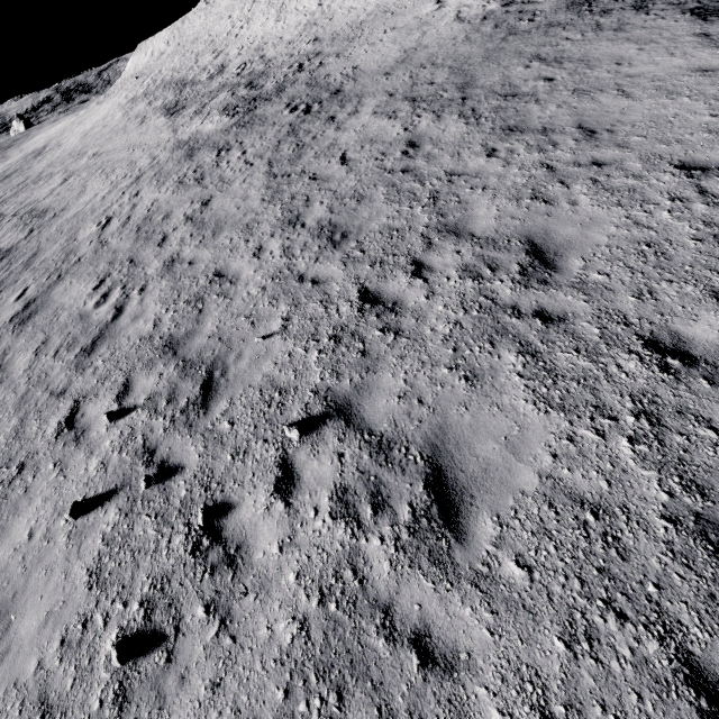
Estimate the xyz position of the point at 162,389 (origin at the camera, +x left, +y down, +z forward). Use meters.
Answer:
(3.48, 0.53, 6.35)

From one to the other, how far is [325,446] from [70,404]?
18.3ft

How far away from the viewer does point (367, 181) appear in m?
9.09

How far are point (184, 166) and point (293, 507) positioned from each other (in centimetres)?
1567

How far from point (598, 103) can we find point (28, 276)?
17580mm

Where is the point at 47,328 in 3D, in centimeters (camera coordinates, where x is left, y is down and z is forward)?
(806, -80, 929)

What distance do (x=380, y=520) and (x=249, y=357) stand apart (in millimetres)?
3589

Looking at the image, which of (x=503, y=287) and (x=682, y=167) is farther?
(x=682, y=167)

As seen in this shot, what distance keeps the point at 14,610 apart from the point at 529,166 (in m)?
11.0

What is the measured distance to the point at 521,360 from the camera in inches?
183

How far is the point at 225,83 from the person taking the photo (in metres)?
24.1

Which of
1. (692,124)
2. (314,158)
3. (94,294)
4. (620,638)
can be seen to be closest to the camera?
(620,638)

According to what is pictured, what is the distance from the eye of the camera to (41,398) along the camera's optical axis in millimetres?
7332

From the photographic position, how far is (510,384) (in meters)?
4.46

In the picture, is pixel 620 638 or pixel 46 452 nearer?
pixel 620 638

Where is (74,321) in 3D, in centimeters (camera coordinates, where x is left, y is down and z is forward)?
(718, -95, 906)

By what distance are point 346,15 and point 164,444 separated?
104 feet

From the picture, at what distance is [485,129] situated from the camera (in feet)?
29.6

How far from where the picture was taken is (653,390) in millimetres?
3939

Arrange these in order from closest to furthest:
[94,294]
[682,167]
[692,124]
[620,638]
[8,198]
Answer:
[620,638] < [682,167] < [692,124] < [94,294] < [8,198]

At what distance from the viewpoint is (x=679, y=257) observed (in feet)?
16.2

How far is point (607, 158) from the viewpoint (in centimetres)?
683
